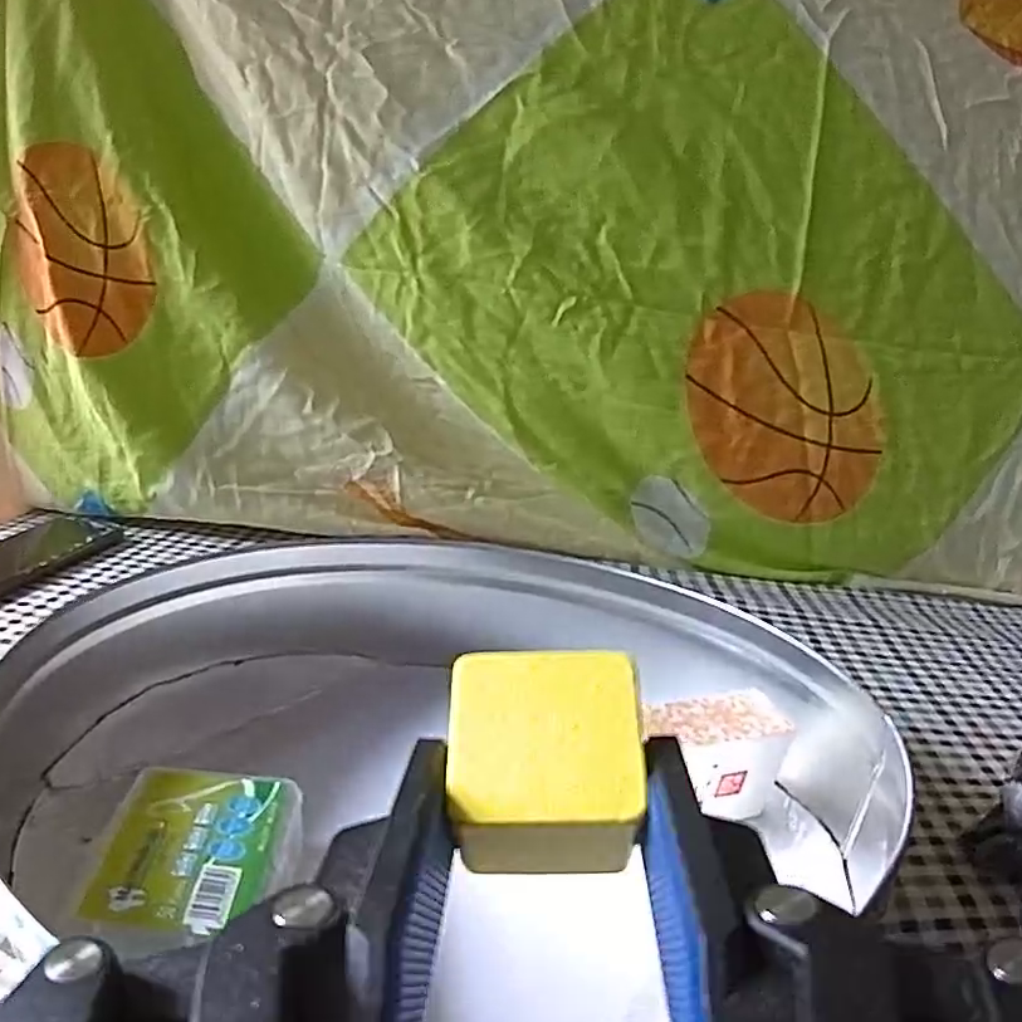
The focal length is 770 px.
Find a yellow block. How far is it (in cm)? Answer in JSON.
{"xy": [542, 725], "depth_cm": 11.2}
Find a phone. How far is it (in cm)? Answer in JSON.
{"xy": [4, 566], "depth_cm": 40.0}
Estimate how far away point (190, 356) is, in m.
0.488
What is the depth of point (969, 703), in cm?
38.6
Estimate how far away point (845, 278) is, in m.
0.474
